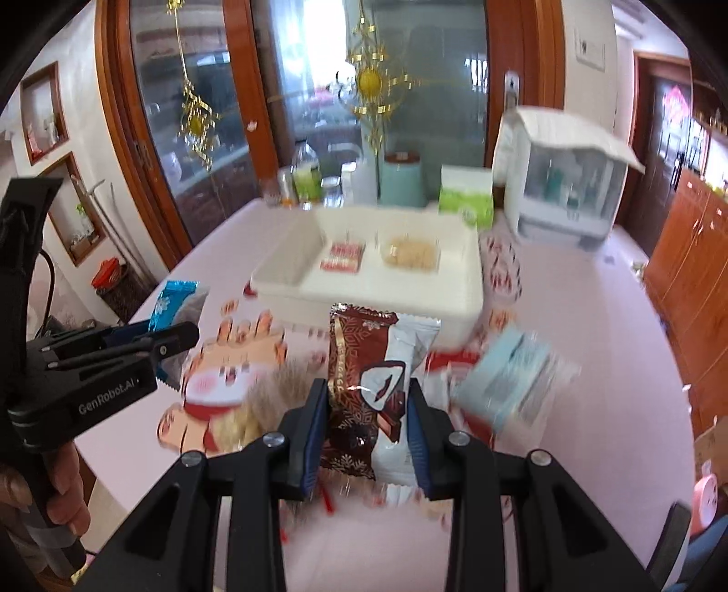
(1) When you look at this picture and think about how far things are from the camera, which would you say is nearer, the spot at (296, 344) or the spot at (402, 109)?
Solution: the spot at (296, 344)
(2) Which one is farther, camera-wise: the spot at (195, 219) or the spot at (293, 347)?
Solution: the spot at (195, 219)
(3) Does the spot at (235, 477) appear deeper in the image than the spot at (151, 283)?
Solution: no
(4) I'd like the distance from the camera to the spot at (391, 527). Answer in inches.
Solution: ~8.7 inches
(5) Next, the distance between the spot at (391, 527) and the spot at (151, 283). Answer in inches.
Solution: ~70.3 inches
